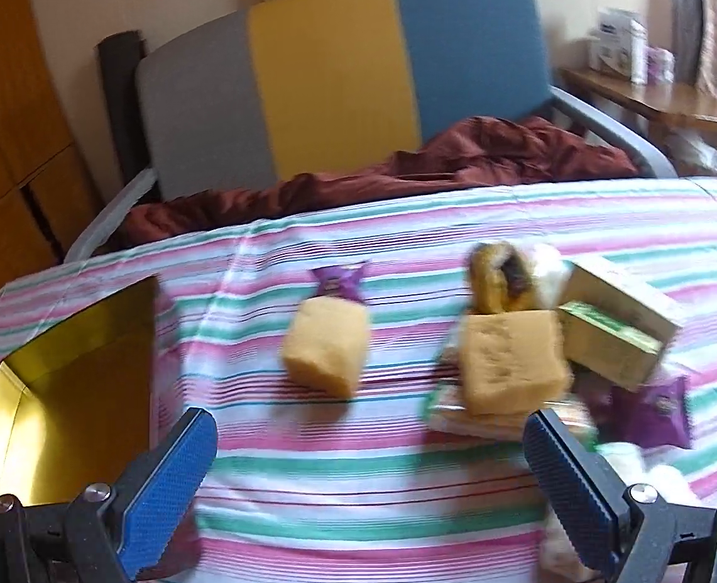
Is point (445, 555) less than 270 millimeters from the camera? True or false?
True
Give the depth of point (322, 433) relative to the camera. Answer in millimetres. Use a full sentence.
The photo places point (322, 433) at a depth of 256 millimeters.
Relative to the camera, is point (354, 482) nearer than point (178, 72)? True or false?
True
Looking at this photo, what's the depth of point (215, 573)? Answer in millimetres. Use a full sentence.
Seen from the camera, point (215, 573) lies at a depth of 183 millimeters.
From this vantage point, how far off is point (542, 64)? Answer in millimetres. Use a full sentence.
The depth of point (542, 64) is 802 millimeters.
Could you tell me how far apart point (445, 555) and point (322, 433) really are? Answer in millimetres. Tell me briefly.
Straight-line distance, point (445, 555) to point (322, 433): 119 millimeters.
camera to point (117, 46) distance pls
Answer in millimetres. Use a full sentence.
Point (117, 46) sits 879 millimeters from the camera.
